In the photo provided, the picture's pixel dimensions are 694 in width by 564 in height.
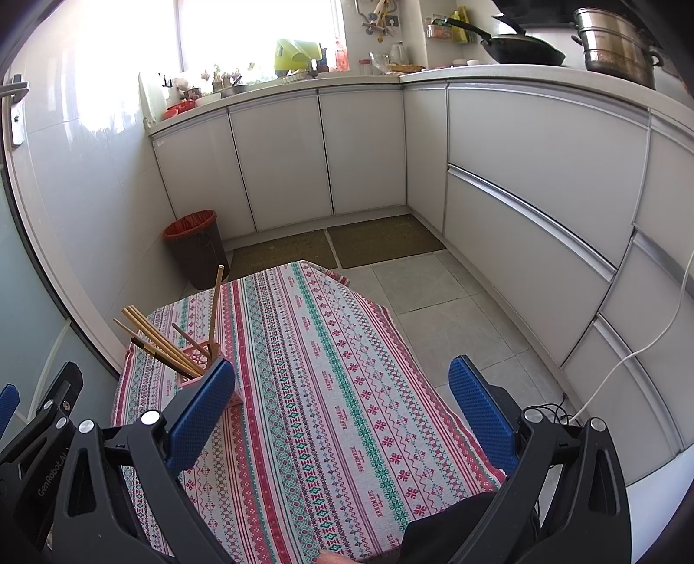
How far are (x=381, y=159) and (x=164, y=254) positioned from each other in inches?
43.98

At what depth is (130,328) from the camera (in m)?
0.670

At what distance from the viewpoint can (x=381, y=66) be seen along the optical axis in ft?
3.724

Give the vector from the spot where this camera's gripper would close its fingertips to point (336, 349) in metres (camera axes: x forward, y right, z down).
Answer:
(0.347, -0.012, 0.076)

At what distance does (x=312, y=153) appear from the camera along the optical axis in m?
1.127

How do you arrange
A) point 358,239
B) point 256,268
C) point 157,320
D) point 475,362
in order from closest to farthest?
point 157,320
point 475,362
point 256,268
point 358,239

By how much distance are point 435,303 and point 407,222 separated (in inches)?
24.40

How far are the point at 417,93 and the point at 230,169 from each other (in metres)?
0.905

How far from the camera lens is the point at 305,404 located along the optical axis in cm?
39.3

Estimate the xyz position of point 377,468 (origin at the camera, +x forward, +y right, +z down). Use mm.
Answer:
(300, 47, 247)

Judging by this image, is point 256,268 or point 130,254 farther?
point 256,268

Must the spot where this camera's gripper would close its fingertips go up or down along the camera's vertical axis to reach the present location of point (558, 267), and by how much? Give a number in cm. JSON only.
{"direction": "up", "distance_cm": 8.4}

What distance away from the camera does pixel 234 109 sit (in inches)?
35.97

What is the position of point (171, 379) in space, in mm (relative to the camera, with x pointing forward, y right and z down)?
(440, -347, 188)

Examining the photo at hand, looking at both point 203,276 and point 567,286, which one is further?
point 203,276

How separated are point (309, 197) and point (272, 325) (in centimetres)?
89.4

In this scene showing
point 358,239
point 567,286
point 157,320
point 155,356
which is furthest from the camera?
point 358,239

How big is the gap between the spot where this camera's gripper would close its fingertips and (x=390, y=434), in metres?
0.281

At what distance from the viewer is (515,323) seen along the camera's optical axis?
75.4 centimetres

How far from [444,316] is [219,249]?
3.214ft

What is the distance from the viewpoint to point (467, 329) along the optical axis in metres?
0.794

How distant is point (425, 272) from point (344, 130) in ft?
2.420

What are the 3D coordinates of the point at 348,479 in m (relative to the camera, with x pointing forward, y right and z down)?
(0.292, 0.008, 0.260)

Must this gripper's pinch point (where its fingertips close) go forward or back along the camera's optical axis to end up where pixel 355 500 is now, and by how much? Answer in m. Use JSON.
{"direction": "forward", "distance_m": 0.137}

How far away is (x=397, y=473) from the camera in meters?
0.290

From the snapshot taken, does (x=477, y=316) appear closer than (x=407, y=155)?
Yes

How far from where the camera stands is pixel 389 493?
26.9 cm
